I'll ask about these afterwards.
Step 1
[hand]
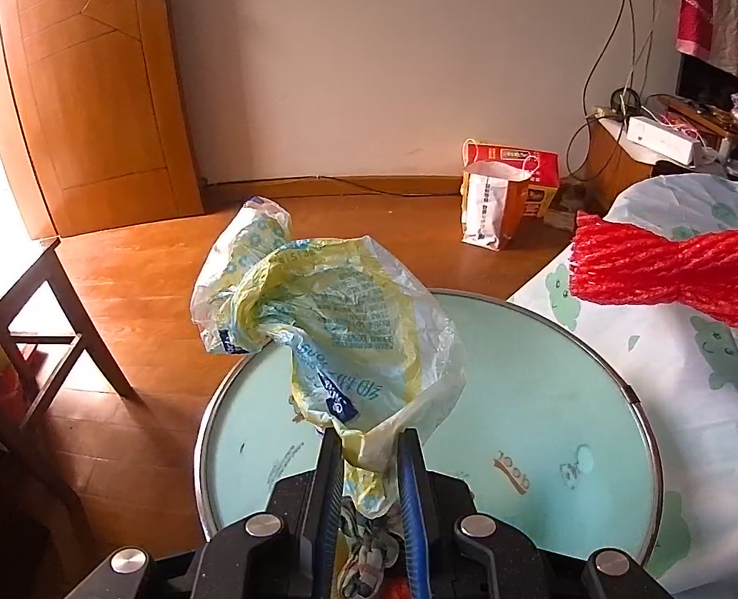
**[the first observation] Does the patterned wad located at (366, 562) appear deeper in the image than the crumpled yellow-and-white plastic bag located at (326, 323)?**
yep

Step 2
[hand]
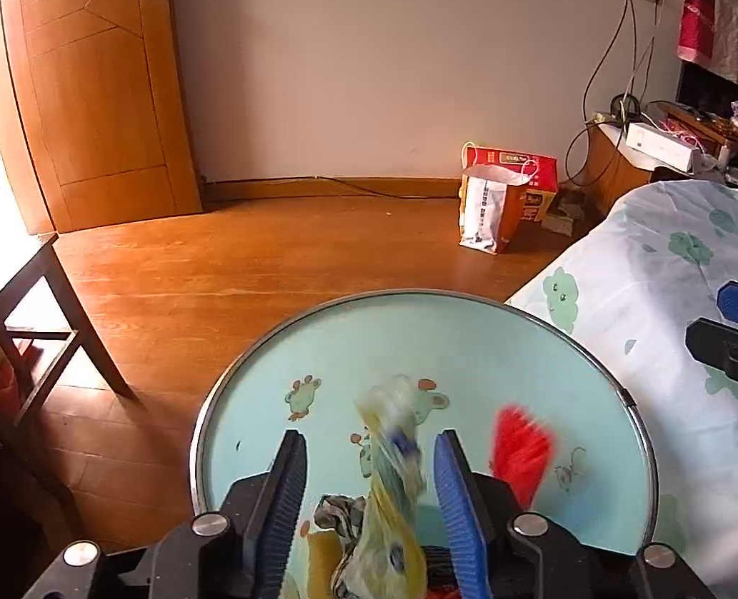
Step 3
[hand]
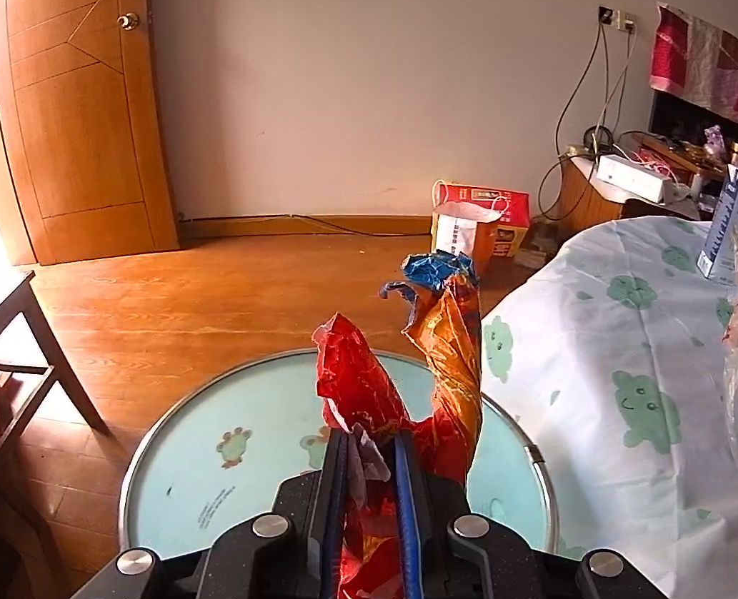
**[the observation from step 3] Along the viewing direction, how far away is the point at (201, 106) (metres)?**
1.526 m

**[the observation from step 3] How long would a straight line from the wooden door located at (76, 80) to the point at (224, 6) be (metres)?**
0.632 m

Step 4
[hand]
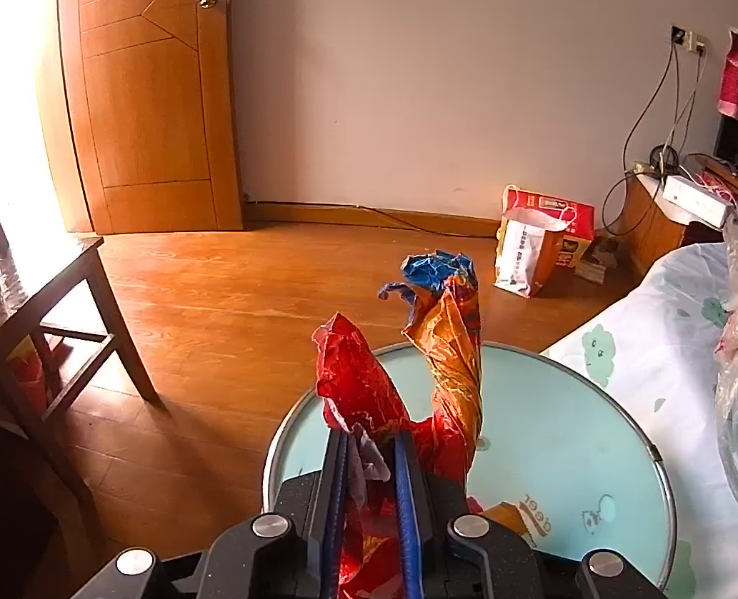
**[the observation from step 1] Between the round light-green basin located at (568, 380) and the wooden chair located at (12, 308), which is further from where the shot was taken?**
the wooden chair

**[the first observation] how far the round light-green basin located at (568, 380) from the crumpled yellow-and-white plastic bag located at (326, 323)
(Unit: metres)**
0.172 m

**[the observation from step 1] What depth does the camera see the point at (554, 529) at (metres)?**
0.248 m

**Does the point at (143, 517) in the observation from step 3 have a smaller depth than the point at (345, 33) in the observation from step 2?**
yep

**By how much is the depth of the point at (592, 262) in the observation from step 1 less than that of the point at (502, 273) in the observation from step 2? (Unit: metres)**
1.186 m

